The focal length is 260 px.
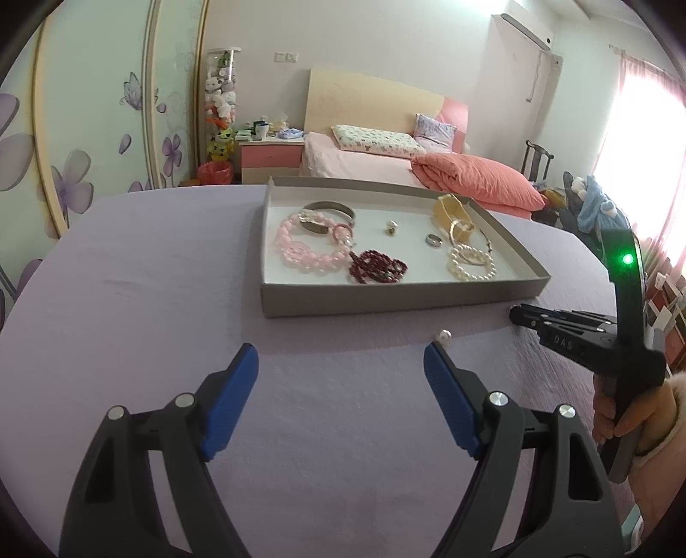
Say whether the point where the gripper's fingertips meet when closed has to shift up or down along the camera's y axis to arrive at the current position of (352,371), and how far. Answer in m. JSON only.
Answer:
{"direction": "down", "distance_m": 0.028}

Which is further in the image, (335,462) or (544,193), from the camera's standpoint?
(544,193)

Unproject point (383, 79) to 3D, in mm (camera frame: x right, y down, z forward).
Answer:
(340, -1631, 1663)

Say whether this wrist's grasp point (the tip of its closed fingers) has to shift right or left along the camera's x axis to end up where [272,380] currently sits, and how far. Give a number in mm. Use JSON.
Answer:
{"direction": "left", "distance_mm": 45}

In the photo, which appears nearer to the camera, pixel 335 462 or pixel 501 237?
pixel 335 462

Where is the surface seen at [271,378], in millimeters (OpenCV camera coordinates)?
(-46, 65, 160)

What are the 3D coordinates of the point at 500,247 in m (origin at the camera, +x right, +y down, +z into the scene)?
(0.234, -0.048, 0.336)

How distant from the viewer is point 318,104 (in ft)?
5.624

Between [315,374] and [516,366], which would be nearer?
[315,374]

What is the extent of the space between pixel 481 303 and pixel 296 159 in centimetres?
180.4

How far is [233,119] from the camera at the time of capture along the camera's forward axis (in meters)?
1.608

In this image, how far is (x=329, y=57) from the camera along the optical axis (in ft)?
4.942

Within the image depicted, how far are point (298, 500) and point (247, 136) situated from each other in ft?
6.561

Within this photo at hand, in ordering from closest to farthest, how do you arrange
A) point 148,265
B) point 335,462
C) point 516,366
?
point 335,462 < point 516,366 < point 148,265

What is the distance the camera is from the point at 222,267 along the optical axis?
9.04 inches

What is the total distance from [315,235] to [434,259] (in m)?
0.138

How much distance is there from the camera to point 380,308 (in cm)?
21.2

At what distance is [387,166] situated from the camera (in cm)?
151.0

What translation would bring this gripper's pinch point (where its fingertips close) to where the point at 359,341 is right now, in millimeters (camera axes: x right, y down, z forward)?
(14, 11, 64)

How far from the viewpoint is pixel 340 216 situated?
1.063ft

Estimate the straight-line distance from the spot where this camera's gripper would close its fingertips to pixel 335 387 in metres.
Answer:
0.048

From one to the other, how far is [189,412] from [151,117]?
58.67 inches

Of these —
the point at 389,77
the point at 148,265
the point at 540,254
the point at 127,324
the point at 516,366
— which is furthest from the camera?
the point at 389,77

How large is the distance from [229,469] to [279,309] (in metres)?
0.118

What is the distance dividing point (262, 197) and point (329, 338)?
0.786 feet

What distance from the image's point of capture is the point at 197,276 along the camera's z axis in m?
0.215

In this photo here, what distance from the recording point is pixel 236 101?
1.592 meters
